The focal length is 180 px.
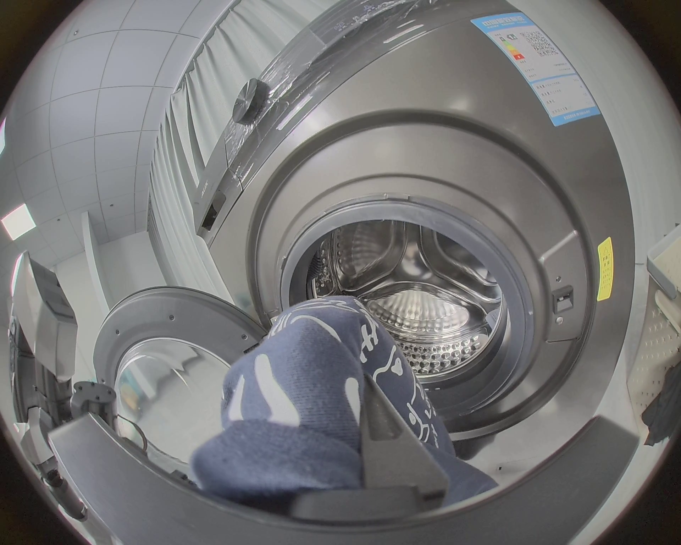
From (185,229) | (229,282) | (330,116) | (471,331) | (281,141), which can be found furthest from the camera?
(185,229)

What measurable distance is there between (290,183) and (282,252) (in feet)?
0.31

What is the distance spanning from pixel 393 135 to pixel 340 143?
0.166ft

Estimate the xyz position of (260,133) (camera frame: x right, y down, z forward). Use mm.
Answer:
(-95, -163, 174)

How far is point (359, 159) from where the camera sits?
0.501ft

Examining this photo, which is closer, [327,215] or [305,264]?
[327,215]

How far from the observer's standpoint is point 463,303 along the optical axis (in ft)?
1.42

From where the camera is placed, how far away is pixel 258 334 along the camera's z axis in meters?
0.30

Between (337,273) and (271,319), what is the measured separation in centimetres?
30.7

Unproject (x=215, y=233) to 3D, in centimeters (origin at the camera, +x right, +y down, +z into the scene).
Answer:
(-24.5, -7.5, 31.0)

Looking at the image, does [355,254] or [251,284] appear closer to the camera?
[251,284]

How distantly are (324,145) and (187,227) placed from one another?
1.68 metres

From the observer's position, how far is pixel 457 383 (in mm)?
235

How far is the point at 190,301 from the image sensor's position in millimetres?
252

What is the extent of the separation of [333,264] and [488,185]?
1.612ft

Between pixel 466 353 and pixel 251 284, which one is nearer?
pixel 251 284

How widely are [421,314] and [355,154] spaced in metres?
0.46

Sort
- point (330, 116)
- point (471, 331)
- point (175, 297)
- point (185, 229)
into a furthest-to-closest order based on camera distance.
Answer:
point (185, 229), point (471, 331), point (175, 297), point (330, 116)

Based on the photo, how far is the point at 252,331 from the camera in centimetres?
29.0

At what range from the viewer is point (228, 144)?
20.8 centimetres

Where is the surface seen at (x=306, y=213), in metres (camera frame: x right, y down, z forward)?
(-0.041, -0.067, 0.205)

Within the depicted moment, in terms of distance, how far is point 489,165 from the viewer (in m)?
0.10

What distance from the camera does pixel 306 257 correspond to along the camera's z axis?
236mm
